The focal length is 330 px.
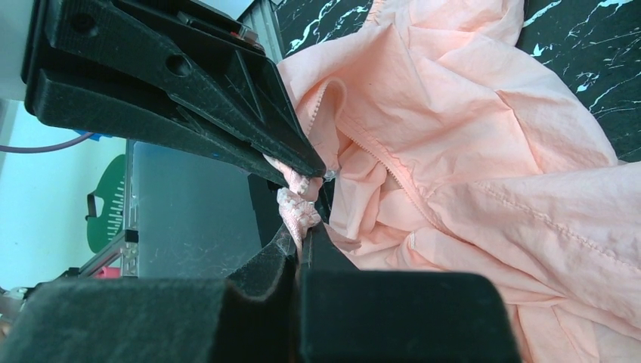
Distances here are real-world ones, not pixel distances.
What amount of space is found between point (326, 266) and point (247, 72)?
120 millimetres

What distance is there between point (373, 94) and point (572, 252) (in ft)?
0.582

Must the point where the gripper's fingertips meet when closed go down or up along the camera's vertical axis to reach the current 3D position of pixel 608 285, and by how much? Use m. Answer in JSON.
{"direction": "down", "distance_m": 0.044}

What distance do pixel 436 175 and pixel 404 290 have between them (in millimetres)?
296

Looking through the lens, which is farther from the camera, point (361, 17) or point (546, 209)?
point (361, 17)

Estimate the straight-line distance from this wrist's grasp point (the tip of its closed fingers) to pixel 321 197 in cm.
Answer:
28.8

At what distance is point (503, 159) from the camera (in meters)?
0.279

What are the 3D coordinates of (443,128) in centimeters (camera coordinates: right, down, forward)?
(10.9, -5.1, 29.2)

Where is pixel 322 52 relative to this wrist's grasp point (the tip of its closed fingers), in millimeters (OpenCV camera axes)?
(8, -98, 49)

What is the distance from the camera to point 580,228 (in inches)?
8.31

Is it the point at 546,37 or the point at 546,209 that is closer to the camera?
the point at 546,209

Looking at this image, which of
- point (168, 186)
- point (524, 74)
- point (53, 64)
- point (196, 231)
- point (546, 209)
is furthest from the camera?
point (168, 186)

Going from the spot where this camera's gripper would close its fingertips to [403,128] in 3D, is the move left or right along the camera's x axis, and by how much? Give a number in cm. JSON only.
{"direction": "right", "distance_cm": 8.1}

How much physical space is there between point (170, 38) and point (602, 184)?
0.823 ft

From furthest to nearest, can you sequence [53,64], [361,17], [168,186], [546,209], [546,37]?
[168,186] > [361,17] > [546,37] > [546,209] > [53,64]

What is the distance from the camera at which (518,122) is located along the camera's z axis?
278mm

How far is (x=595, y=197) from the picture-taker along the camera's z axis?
201mm

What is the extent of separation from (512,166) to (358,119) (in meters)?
0.137

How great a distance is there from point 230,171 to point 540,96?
1.527 ft

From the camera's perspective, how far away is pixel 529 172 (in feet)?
0.887

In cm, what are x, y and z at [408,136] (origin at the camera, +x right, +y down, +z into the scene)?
(8.0, -4.4, 29.9)

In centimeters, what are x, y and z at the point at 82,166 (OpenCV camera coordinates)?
(-157.0, -11.8, 213.4)

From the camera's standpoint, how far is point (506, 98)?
280 mm

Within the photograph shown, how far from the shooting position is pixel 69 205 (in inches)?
78.19

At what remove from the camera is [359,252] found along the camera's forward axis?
34.1 cm

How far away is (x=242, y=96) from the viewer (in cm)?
16.4
